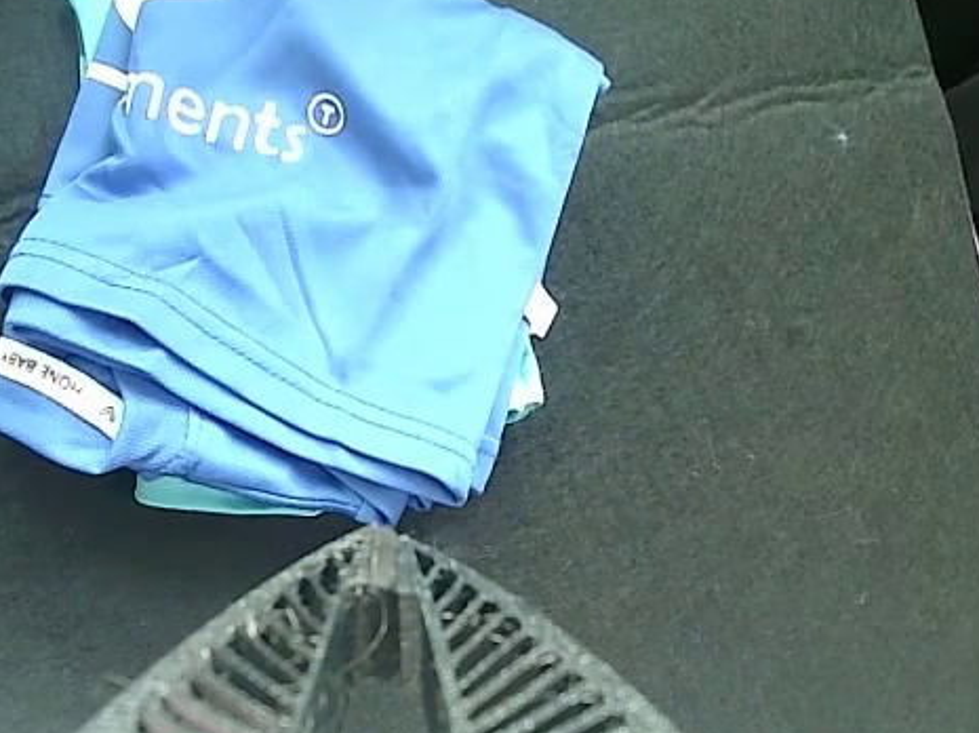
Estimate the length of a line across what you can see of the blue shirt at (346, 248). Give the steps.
Actual span ≈ 16.0 cm
Edge pixels: (59, 147), (527, 313)
Span in pixels = √((527 − 59)² + (313 − 147)²) = 497 px
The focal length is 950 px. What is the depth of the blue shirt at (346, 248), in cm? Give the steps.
Depth = focal length × actual span / span in pixels = 950 × 16.0 / 497 = 30.6 cm
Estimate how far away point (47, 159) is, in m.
0.318
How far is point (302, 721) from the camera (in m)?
0.097
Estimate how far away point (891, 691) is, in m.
0.416
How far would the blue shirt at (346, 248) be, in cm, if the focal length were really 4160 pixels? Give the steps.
Depth = focal length × actual span / span in pixels = 4160 × 16.0 / 497 = 133.9 cm
